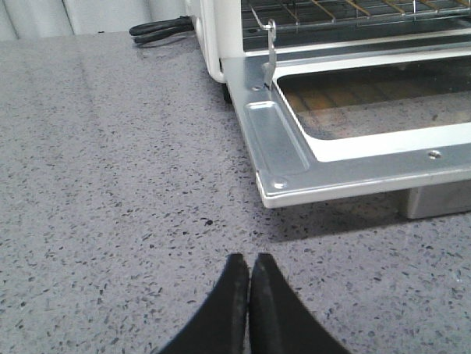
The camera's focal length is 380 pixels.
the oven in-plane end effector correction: right 0.090 m, up 0.021 m
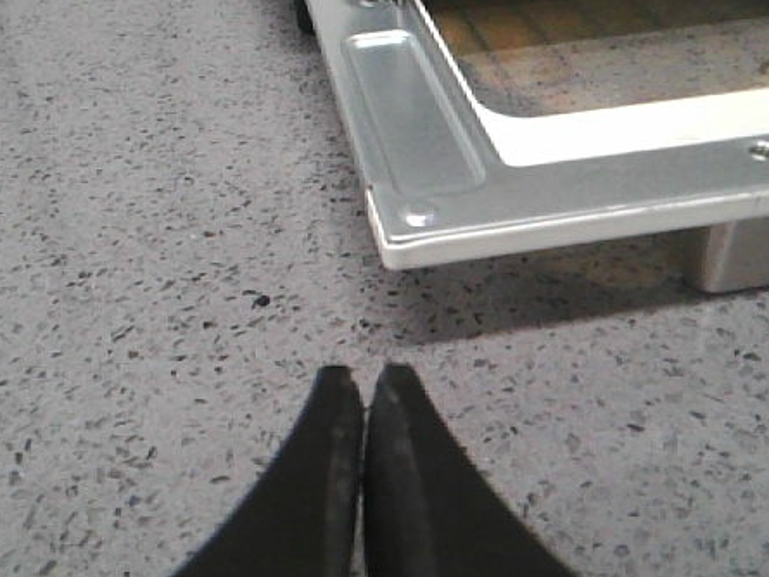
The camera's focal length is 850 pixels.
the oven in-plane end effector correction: right 0.086 m, up 0.021 m
